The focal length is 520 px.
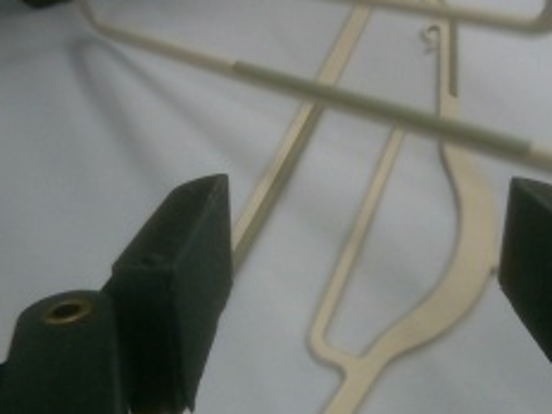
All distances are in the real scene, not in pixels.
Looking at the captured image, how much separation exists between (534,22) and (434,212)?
6.81 inches

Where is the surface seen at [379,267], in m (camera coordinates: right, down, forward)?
(0.051, 0.030, 0.253)

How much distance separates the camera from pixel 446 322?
234mm

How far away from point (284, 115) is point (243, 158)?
0.04 metres

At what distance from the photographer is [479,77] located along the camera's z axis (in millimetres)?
318

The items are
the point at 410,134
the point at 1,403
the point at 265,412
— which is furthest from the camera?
the point at 410,134

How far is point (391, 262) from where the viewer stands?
0.25 m

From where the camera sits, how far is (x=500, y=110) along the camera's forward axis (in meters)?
0.30

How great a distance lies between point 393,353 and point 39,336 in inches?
7.43

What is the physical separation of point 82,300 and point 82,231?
21.0 centimetres

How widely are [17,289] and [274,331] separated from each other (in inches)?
4.81

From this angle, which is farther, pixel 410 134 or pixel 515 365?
pixel 410 134

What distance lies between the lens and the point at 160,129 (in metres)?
0.30

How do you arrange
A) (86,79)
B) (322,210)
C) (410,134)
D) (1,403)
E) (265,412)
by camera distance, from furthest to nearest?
(86,79)
(410,134)
(322,210)
(265,412)
(1,403)

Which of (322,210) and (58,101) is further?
(58,101)

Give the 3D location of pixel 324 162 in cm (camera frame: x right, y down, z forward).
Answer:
(2.8, -2.5, 28.6)

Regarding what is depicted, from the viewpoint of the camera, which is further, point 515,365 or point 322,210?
point 322,210

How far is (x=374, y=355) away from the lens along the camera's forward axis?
0.23 metres

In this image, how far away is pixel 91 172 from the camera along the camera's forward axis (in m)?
0.29

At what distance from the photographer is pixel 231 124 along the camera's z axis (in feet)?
0.99

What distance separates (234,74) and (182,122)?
1.76 inches

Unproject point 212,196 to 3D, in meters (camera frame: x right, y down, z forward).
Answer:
(-0.011, -0.002, 0.092)

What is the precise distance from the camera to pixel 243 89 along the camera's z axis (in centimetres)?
31.5
